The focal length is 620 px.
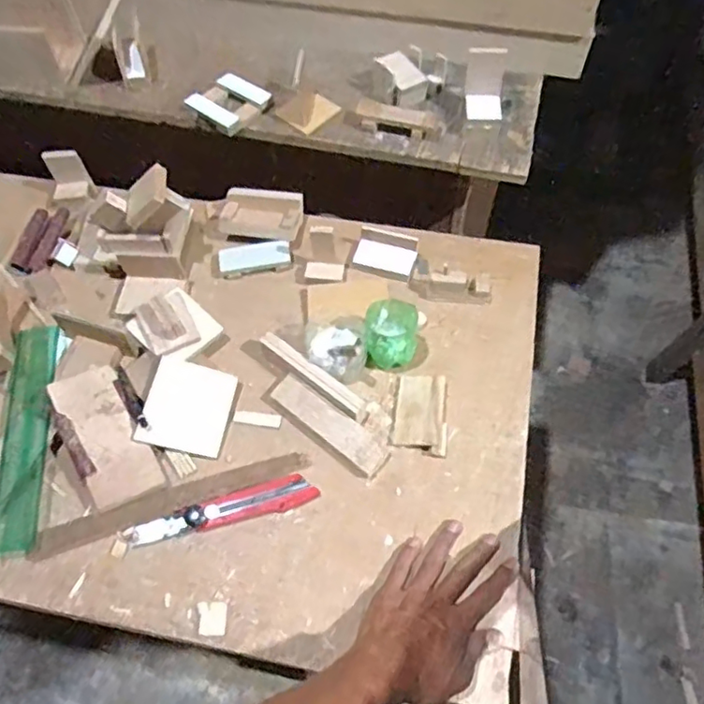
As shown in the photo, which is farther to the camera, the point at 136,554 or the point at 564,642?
the point at 564,642

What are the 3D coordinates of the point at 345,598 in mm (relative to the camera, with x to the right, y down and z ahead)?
(-6, 230, 580)

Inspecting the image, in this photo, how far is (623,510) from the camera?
4.537 ft

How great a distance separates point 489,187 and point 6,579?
1107 millimetres

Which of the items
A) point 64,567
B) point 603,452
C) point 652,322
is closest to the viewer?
point 64,567

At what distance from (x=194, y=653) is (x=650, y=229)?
1.535m

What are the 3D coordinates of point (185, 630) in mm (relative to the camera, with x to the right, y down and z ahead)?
(-153, 256, 571)

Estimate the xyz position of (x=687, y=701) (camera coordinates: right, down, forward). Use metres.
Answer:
(0.645, 0.672, 1.196)

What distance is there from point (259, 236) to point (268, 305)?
0.309 feet

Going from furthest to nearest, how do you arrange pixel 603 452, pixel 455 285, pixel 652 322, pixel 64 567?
pixel 652 322 → pixel 603 452 → pixel 455 285 → pixel 64 567

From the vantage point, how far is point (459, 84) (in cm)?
92.9

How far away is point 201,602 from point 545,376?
3.772ft

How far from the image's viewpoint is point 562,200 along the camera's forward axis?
1.624 meters

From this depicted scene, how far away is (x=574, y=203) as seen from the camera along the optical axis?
163.5cm

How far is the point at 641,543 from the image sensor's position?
4.434ft

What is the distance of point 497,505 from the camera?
62.3 cm

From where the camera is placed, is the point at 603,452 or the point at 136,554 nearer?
the point at 136,554

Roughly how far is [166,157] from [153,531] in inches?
22.88

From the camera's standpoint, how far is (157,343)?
0.687m

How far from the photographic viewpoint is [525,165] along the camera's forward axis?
2.754ft

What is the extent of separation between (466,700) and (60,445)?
1.530 ft

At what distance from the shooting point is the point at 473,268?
0.757m

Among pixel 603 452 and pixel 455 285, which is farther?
pixel 603 452
